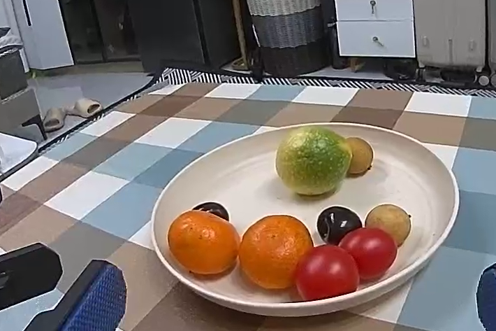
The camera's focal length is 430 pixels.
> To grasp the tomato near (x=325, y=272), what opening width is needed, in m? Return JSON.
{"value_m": 0.031}
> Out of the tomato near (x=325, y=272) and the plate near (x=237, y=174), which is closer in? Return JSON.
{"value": "tomato"}
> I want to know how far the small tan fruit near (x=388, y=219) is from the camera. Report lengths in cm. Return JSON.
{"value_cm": 23.9}
